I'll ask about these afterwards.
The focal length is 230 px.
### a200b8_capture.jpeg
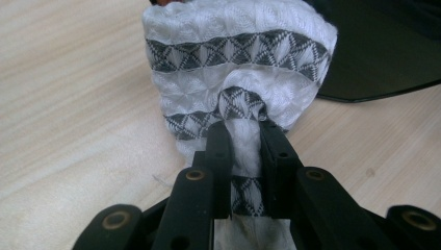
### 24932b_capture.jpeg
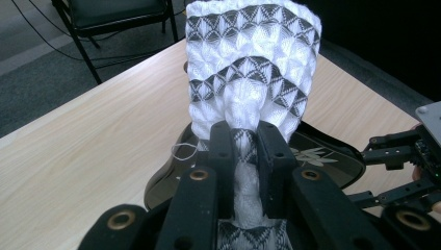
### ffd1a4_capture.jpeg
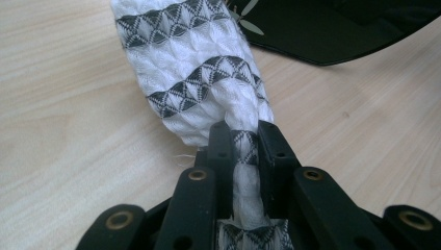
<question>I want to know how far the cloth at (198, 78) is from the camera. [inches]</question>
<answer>3.6</answer>
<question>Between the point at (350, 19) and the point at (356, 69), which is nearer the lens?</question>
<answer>point at (350, 19)</answer>
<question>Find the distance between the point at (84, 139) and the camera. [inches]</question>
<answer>5.2</answer>
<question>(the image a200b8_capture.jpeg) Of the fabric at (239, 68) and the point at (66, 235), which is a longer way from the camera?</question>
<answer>point at (66, 235)</answer>
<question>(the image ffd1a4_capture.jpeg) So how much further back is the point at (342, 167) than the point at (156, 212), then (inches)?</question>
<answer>3.9</answer>
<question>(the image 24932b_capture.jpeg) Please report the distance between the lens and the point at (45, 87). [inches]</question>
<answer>45.0</answer>
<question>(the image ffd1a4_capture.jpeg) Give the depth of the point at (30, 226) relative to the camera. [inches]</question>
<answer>4.4</answer>
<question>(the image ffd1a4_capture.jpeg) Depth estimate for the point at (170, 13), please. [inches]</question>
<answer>3.5</answer>
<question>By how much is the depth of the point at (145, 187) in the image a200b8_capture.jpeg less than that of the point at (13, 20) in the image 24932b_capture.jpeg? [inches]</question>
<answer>43.9</answer>
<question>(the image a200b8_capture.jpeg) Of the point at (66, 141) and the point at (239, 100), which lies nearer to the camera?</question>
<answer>point at (239, 100)</answer>
